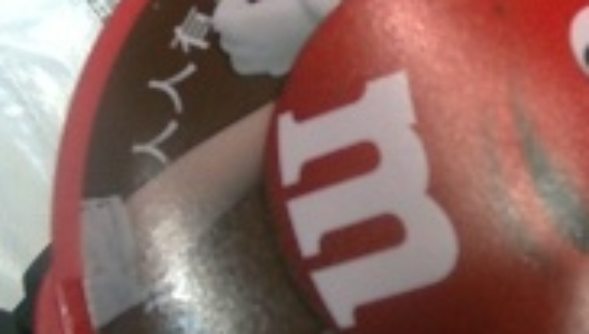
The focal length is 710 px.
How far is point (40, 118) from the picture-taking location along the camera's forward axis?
0.20 metres

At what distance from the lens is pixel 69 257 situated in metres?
0.04

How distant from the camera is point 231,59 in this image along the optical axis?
0.05m

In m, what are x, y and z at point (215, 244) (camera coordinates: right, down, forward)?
(-0.005, 0.005, 0.043)

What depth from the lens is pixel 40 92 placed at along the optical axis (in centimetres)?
20.3

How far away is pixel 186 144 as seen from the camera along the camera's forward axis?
0.05 m

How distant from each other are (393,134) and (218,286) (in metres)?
0.01

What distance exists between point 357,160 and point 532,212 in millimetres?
11

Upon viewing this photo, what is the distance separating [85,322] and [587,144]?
0.03 metres

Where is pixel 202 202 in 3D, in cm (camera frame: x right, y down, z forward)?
(-0.5, 0.2, 4.4)

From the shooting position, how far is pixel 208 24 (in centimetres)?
4.8

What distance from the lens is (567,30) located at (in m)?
0.04

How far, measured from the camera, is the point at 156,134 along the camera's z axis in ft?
0.15

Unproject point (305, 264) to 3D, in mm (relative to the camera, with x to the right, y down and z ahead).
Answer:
(1, 6, 41)

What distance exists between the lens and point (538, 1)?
4.5 cm

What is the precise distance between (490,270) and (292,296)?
11 millimetres
